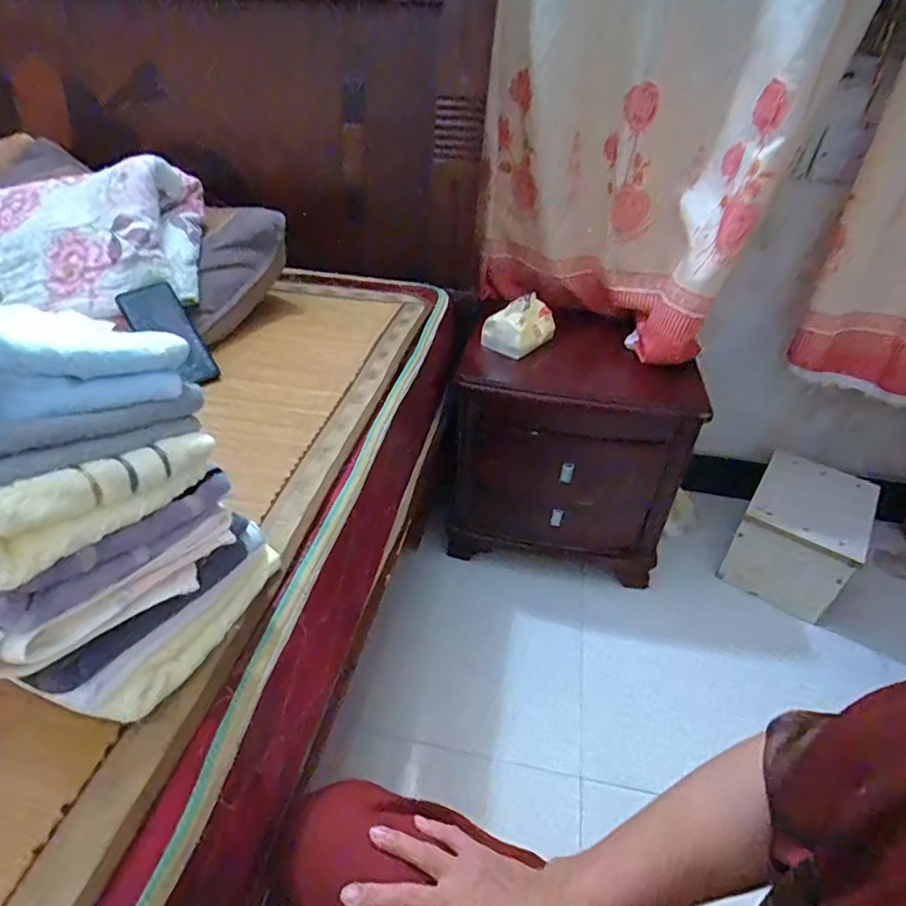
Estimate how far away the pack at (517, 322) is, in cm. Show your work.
Opposite edges: (484, 348), (547, 306)
Actual size ≈ 15.1 cm
Apparent size = √((547 - 484)² + (348 - 306)²) = 76 px
Focal length ≈ 560 px
Depth = focal length · actual size / apparent size = 560 · 15.1 / 76 = 111.3 cm
